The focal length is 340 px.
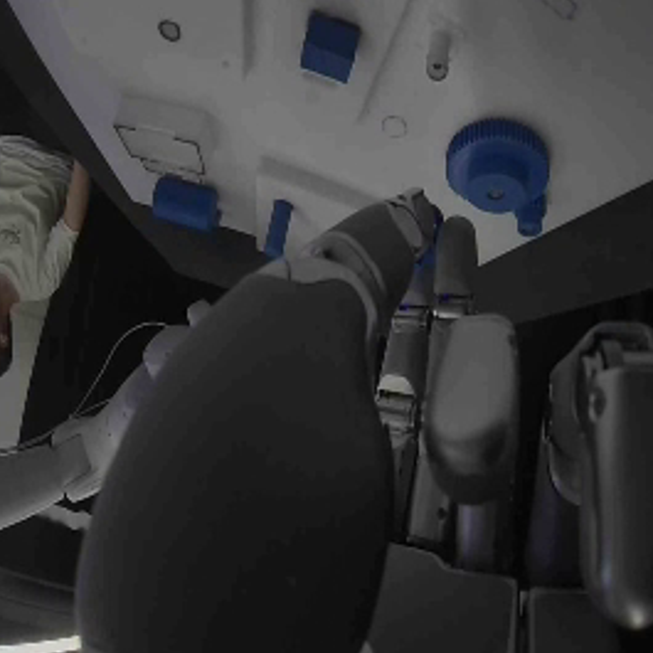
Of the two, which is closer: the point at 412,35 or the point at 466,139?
the point at 412,35

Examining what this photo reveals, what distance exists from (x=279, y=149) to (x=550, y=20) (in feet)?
0.576

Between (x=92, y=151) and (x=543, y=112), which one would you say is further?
(x=92, y=151)

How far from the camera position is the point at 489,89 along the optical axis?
13.4cm

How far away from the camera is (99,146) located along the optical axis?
258 mm

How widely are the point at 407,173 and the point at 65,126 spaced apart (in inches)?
12.10

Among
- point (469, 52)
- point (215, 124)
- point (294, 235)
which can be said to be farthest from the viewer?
point (294, 235)

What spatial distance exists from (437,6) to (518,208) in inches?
4.60

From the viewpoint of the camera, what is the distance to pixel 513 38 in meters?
0.106

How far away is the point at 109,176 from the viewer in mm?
321

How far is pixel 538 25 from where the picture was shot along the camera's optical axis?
9.7cm

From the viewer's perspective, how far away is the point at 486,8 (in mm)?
101

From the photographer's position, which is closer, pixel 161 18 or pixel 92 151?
pixel 161 18

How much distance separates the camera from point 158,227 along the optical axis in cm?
43.8

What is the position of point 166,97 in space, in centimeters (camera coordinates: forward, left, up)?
(18.9, 10.6, 12.1)

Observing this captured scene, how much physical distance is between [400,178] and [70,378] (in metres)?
1.458

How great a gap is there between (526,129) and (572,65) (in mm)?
40

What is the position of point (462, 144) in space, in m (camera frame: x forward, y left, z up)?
(0.160, -0.071, 0.079)

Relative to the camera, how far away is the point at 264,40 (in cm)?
14.4

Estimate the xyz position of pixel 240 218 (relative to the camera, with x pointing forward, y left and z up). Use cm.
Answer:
(33.5, 9.0, 9.0)

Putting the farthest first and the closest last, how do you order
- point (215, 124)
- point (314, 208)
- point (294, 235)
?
1. point (294, 235)
2. point (314, 208)
3. point (215, 124)

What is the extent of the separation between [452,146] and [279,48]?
100mm

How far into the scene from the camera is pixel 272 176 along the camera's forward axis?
0.764ft
